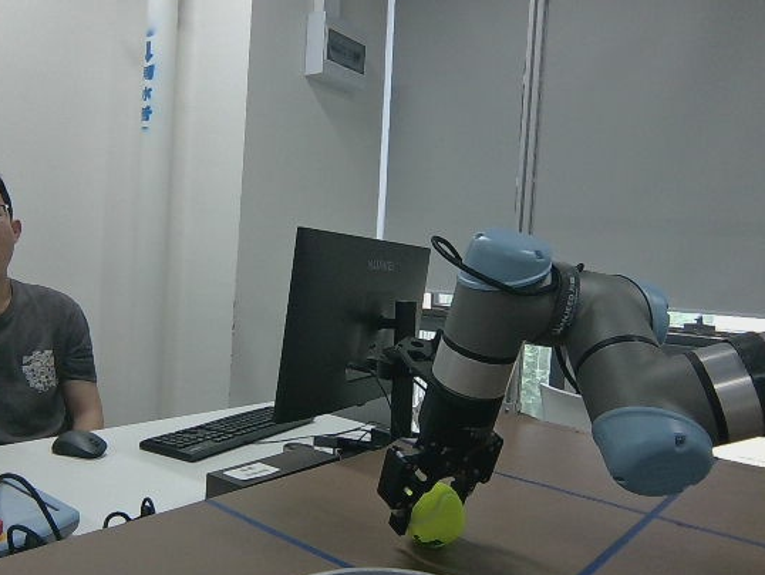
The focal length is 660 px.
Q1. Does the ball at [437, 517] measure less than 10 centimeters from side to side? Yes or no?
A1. Yes

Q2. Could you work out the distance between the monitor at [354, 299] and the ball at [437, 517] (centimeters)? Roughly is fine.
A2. 57 centimeters

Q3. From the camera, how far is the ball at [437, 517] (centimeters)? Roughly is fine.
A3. 68 centimeters

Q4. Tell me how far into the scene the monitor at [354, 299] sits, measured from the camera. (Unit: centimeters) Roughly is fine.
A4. 120 centimeters

